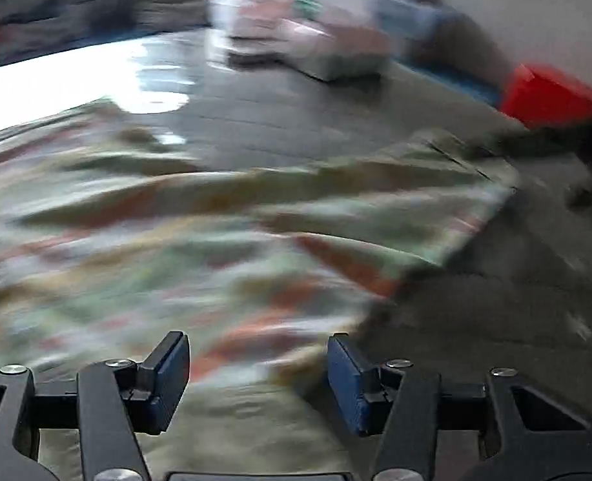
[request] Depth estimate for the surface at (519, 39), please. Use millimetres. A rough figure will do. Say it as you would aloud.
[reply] One thousand six hundred eleven millimetres.
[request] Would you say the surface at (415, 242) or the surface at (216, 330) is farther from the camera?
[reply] The surface at (415, 242).
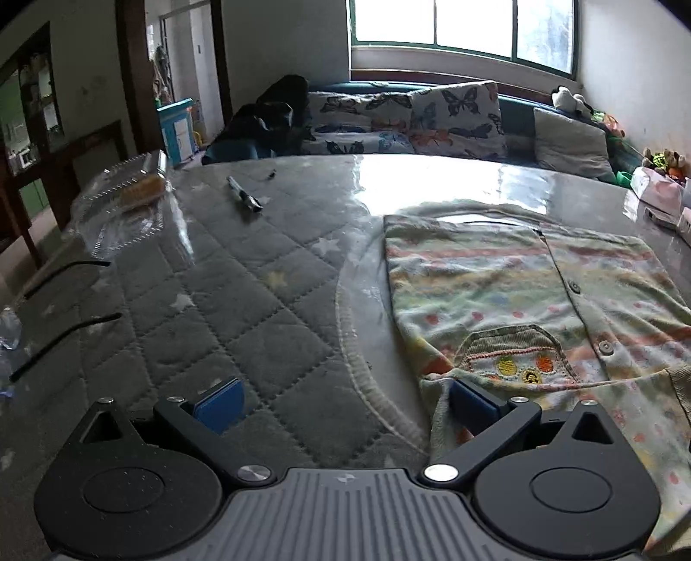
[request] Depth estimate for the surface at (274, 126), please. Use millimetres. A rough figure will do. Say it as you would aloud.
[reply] One thousand two hundred fifty-six millimetres.
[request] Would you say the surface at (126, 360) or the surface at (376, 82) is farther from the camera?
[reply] The surface at (376, 82).
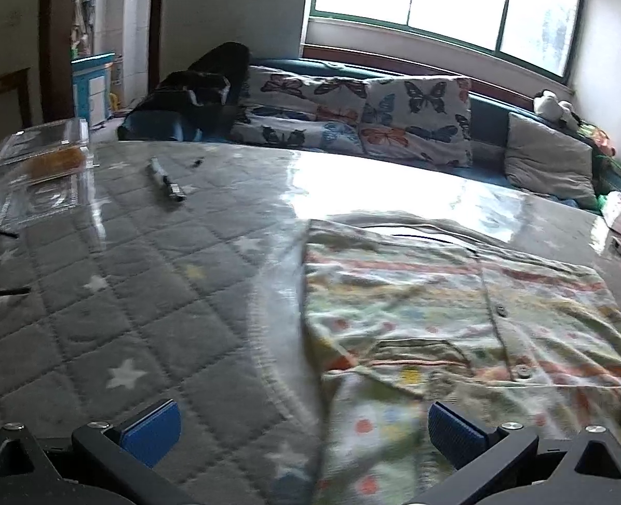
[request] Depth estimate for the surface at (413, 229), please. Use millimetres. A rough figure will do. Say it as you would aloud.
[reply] Four hundred nine millimetres.
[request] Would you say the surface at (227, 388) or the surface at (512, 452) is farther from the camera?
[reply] The surface at (227, 388).
